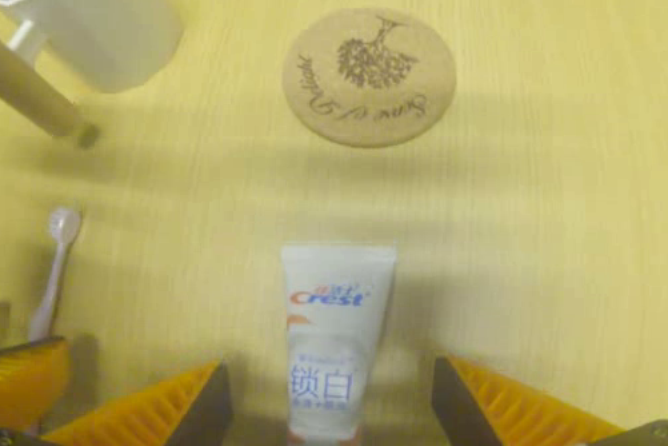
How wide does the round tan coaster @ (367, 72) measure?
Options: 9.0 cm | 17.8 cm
9.0 cm
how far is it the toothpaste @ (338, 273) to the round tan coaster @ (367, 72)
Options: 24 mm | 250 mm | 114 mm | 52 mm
114 mm
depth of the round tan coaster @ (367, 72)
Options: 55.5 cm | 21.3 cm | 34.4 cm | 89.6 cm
21.3 cm
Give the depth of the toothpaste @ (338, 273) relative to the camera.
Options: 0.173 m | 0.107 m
0.173 m
